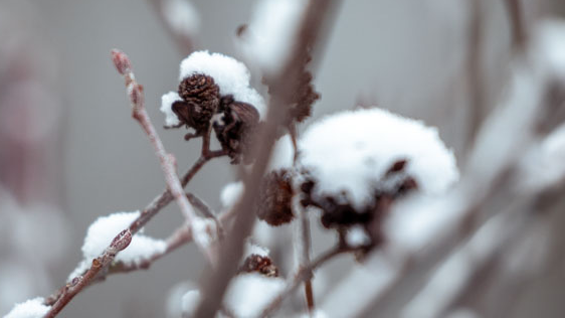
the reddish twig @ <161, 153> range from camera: 27.2 cm
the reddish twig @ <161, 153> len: 6.6 cm
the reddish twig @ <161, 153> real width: 0.3 cm
